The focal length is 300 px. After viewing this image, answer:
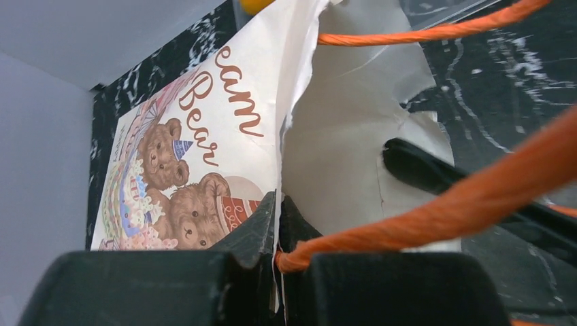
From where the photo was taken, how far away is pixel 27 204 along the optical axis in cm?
42.5

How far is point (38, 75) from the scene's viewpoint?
0.510 m

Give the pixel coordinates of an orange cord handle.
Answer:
(435,207)

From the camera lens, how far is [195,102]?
0.673 ft

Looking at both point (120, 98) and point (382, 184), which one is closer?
point (382, 184)

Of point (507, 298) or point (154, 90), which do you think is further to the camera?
point (154, 90)

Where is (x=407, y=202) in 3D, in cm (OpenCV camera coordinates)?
(9.7, 2.8, 22.8)

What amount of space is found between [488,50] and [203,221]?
26.6 centimetres

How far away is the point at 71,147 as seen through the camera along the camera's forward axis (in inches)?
20.05

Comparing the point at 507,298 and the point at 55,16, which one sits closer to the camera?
the point at 507,298

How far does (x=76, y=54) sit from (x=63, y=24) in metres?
0.060

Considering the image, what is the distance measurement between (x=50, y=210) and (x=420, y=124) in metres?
0.524

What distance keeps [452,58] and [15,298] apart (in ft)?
1.014

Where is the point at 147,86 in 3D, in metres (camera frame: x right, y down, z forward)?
(-0.221, -0.130, 0.478)

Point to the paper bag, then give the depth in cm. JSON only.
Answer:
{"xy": [204, 122], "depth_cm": 19.6}

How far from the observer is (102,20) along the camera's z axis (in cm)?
46.3

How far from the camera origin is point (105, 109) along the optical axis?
0.524 meters

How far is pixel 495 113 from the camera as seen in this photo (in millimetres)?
230

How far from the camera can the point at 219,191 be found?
0.179 m
